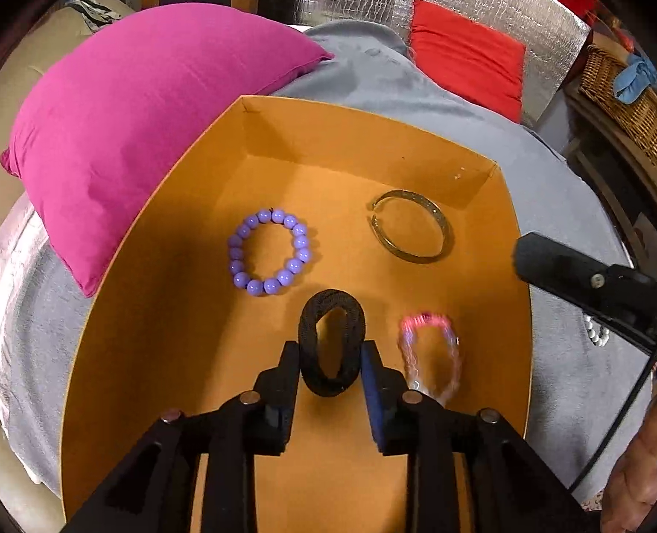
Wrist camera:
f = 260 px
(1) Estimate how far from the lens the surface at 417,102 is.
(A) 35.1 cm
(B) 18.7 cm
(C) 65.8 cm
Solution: (A)
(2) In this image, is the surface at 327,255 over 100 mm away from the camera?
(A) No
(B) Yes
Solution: (B)
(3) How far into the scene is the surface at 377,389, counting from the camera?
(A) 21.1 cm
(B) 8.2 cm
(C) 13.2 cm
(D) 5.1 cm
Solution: (B)
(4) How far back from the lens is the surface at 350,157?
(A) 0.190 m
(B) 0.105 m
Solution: (A)
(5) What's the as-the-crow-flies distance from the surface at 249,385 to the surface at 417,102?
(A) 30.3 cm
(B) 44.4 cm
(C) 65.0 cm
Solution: (B)
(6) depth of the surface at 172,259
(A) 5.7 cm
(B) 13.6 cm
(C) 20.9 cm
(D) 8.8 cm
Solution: (B)
